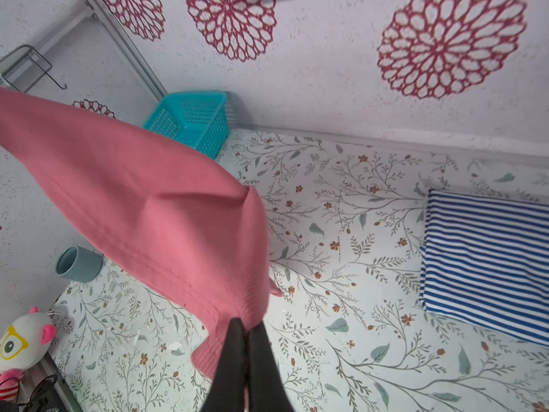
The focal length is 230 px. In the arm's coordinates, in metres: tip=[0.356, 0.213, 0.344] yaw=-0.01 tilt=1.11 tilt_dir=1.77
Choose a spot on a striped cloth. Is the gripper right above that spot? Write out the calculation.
Striped cloth: at (500, 272)
Spot straight below the gripper: (327, 359)
Gap right in the image ~ 0.248 m
Gap up in the image ~ 0.089 m
Image right, in the arm's axes = (cos(yaw), sin(yaw)) = (cos(-0.01), sin(-0.01)) = (1.000, -0.010)
Image up, in the arm's axes = (-sin(yaw), cos(yaw)) = (0.010, 1.000)
Move = gap right * image right + gap up * image up = 0.248 * (1.000, -0.010) + 0.089 * (0.010, 1.000) = (0.249, 0.087) m
New position = tip + move = (0.356, 0.213) + (0.249, 0.087) = (0.605, 0.300) m
Length of the move = sqrt(0.249**2 + 0.087**2) = 0.264 m
Lined up (within 0.02 m)? 0.264 >= 0.02, so no
